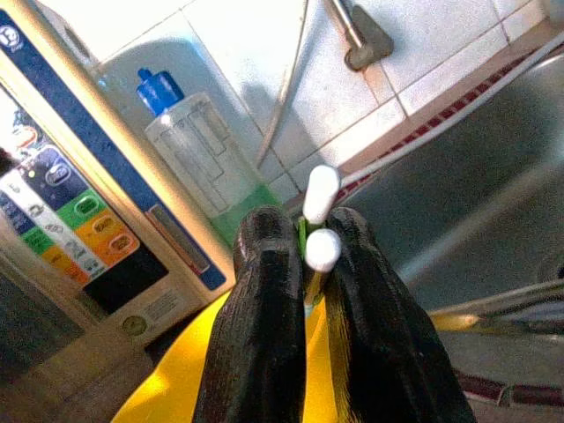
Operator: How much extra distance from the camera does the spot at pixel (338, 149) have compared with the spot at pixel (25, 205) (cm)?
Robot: 23.6 centimetres.
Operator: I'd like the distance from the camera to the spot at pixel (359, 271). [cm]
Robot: 7.1 centimetres.
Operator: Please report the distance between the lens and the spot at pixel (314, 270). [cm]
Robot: 7.7 centimetres.
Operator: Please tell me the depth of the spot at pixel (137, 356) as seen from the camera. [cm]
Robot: 30.0 centimetres.
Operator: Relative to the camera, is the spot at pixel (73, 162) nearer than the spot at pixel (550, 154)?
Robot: Yes.
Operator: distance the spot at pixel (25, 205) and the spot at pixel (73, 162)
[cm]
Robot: 4.8 centimetres.
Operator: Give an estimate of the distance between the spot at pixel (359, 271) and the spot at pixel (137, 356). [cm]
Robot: 29.1 centimetres.
